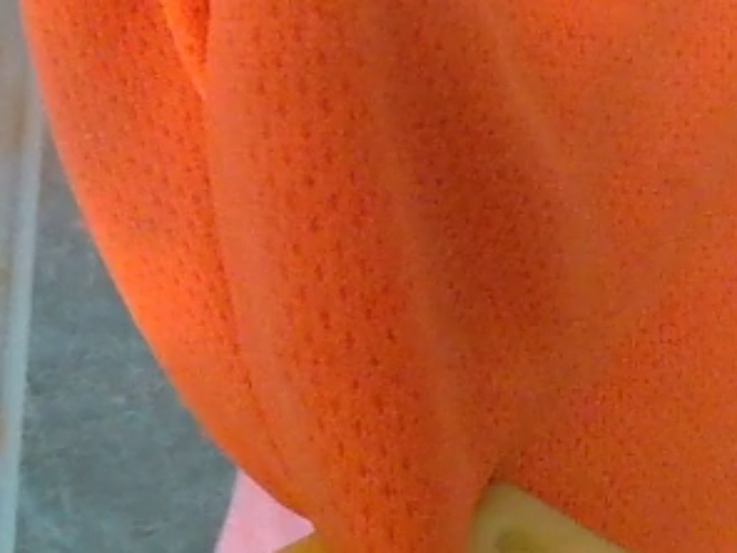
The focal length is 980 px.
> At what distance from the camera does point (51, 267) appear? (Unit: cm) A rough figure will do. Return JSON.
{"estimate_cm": 37}
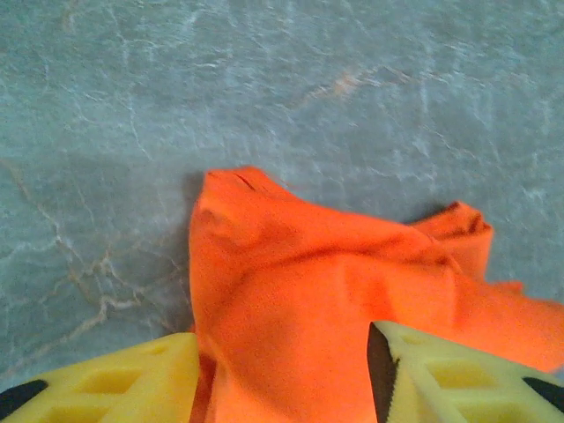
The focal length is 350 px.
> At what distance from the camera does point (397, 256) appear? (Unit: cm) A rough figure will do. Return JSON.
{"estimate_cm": 16}
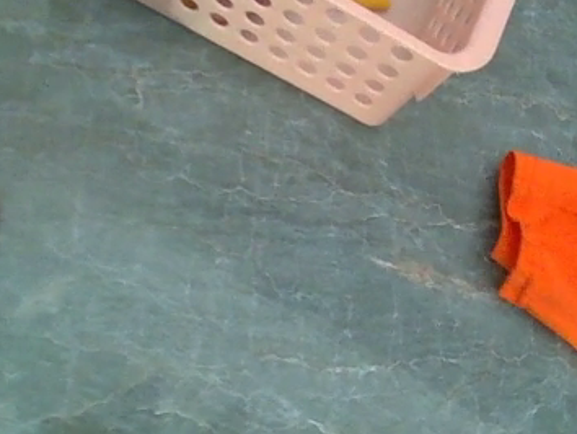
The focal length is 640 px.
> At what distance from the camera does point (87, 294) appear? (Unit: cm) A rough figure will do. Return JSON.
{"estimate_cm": 26}
